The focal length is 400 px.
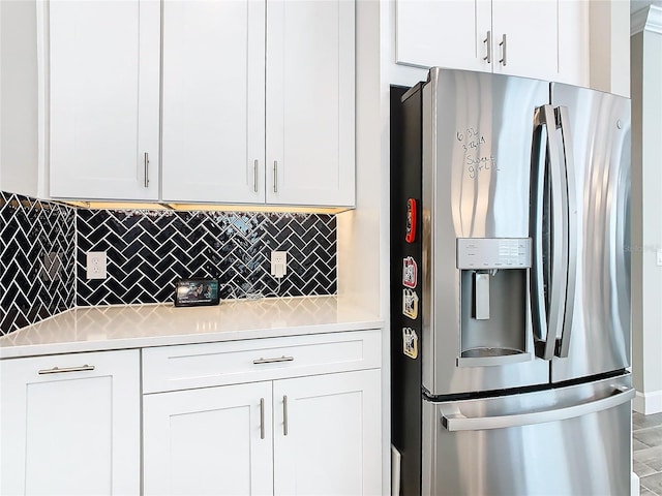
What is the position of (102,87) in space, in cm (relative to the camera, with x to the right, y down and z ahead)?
(-88, -62, 156)

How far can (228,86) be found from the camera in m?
1.68

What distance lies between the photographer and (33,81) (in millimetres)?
1479

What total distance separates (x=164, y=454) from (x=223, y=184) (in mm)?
1018

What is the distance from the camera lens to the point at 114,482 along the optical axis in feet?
4.21

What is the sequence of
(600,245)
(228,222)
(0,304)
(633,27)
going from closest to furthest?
1. (0,304)
2. (600,245)
3. (228,222)
4. (633,27)

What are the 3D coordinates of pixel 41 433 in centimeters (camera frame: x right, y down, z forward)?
(-88, 56, 122)

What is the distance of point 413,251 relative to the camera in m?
1.48

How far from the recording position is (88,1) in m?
1.54

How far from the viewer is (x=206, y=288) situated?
193cm

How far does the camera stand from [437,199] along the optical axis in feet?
4.50

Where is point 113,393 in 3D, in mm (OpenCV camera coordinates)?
(-692, 462, 1279)

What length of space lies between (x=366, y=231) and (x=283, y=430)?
856 millimetres

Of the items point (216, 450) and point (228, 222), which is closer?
point (216, 450)

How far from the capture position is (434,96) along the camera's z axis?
1363 mm

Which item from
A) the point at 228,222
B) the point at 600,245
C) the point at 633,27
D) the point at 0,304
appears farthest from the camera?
the point at 633,27

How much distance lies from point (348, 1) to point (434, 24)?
43cm

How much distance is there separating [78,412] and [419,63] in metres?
1.76

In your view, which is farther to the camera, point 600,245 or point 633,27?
point 633,27

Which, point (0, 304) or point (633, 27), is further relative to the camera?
point (633, 27)

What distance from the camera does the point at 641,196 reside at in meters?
3.01

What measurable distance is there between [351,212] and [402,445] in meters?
1.04

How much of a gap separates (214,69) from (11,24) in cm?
67
